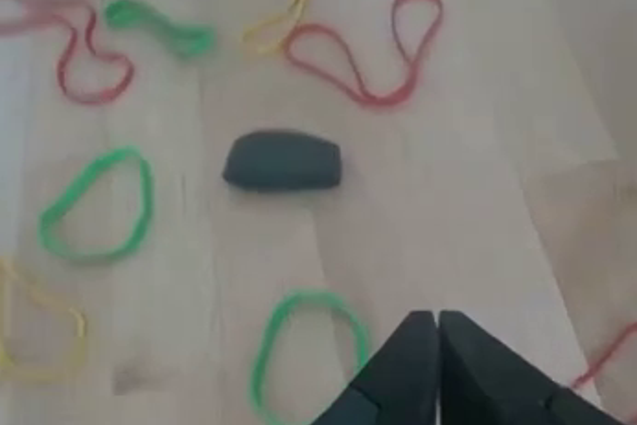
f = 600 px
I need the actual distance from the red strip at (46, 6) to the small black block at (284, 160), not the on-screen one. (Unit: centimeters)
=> 20.9cm.
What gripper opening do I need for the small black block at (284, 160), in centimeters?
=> 2.6cm.
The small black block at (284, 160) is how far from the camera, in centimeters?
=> 26.6cm.
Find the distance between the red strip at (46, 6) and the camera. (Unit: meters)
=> 0.355m.
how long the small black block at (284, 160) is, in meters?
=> 0.050m.
